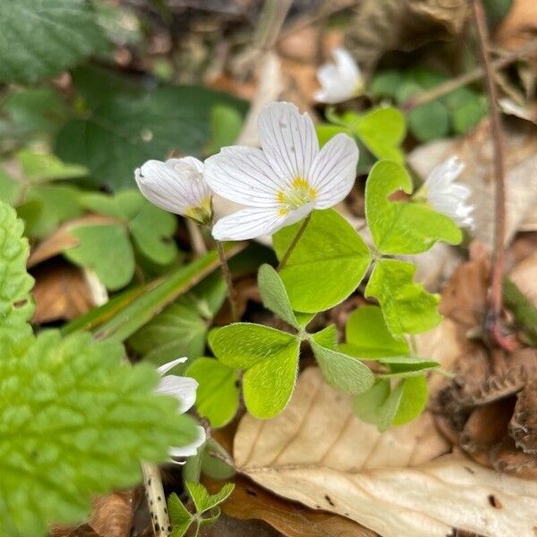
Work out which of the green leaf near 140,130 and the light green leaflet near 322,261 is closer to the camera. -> The light green leaflet.
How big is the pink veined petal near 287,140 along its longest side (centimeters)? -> About 1.1 cm.
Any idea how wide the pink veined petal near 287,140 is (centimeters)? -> About 0.8 cm.
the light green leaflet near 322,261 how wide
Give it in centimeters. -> About 1.6 cm.
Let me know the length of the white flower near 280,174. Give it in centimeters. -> About 2.5 cm.
